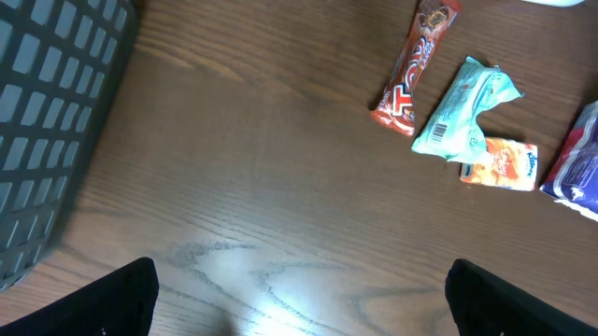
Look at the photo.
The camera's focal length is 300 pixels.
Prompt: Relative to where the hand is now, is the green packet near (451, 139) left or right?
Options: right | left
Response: right

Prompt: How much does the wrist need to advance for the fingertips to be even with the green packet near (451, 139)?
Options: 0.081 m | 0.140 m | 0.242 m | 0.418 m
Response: 0.242 m

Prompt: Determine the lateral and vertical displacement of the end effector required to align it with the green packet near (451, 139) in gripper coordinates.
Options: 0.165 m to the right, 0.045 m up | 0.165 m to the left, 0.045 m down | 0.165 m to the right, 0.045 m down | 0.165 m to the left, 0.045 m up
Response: 0.165 m to the right, 0.045 m down

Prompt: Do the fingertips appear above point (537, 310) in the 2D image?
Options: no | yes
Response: yes

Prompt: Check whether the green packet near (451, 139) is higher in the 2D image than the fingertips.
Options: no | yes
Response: yes

